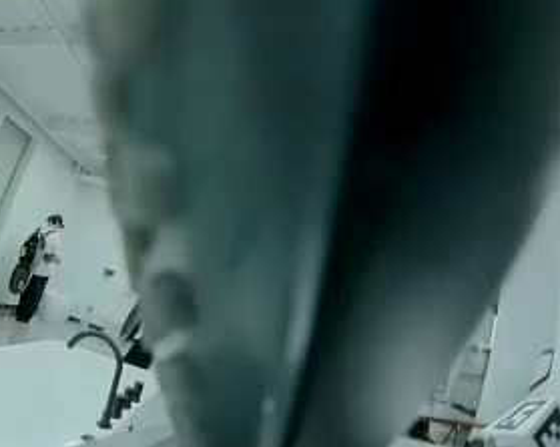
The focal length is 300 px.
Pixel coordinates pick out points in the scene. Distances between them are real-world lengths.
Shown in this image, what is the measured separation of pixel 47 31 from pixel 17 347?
8.736ft

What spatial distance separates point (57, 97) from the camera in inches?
121.48

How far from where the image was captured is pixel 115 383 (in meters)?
0.762

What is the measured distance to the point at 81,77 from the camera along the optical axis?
2693mm

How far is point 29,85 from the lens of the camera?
2862 mm

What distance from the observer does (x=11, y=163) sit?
329.7cm

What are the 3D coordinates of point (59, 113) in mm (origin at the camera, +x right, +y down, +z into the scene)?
(-2934, -1607, 3465)

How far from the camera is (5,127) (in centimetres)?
304.5

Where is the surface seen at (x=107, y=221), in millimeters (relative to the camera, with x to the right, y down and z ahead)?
(-2963, -103, 4752)

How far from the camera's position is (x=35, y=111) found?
329.0 cm

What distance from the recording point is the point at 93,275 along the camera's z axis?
447.9 centimetres

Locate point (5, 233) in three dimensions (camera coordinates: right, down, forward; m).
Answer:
(-3.793, 0.003, 3.258)

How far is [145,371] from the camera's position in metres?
1.415
